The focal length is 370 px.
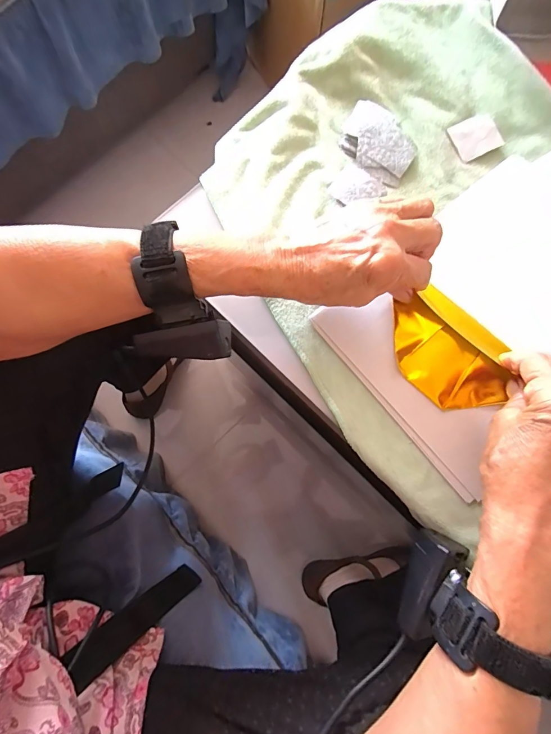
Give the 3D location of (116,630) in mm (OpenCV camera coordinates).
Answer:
(-146, 243, 339)

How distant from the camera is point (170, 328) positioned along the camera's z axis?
0.270 m

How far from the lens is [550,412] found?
0.704 feet

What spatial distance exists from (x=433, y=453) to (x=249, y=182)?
0.282 metres

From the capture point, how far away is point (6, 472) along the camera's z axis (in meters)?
0.291

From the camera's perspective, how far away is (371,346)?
0.304 m

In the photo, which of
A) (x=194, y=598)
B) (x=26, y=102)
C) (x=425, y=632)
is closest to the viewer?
(x=425, y=632)

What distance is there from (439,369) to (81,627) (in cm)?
37.7

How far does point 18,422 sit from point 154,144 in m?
0.862

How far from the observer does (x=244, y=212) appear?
328 mm

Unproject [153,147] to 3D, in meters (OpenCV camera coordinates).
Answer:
(-0.303, -0.546, 0.914)

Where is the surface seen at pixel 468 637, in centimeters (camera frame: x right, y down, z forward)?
(10.7, 15.0, 20.4)

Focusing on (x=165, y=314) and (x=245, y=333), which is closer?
(x=165, y=314)

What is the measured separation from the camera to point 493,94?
1.167ft

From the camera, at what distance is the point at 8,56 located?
21.48 inches

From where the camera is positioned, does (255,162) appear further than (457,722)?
Yes

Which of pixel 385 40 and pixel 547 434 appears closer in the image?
pixel 547 434

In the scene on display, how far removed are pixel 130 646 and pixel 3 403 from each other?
246 mm

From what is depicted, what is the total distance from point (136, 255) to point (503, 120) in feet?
1.203

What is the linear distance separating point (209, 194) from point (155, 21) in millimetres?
582

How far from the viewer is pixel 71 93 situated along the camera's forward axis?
2.104ft

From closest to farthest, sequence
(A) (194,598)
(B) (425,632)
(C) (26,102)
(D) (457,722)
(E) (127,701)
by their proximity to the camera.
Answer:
(D) (457,722), (B) (425,632), (E) (127,701), (A) (194,598), (C) (26,102)

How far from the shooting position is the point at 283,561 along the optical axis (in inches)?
38.86
